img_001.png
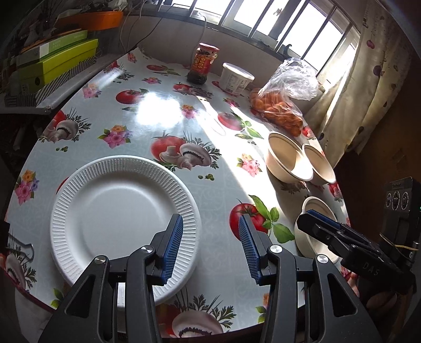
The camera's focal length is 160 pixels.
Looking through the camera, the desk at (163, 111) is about 30.9cm away.
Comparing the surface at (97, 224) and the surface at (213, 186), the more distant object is the surface at (213, 186).
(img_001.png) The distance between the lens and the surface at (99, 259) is 6.4cm.
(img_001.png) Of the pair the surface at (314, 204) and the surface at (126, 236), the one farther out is the surface at (314, 204).
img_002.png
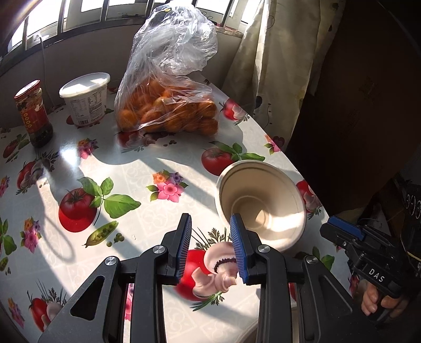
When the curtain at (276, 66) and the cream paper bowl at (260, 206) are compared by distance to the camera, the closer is the cream paper bowl.
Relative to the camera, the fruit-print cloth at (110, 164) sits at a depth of 22.4cm.
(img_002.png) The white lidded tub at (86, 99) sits 21.0cm from the camera.
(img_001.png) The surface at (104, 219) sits 14.9cm from the camera.
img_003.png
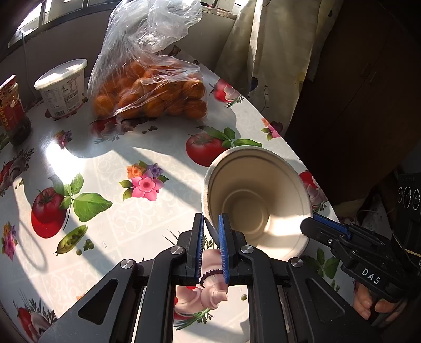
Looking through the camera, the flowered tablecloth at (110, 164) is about 18.1cm away.
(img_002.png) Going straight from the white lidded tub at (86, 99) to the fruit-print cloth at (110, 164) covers 14.5cm.
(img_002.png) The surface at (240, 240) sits 8.6cm from the camera.
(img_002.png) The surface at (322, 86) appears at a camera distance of 60.8cm.
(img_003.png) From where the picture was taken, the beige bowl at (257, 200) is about 19.1cm away.
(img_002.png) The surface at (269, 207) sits 23.6cm from the camera.
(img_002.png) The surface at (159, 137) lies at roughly 28.4cm from the camera.
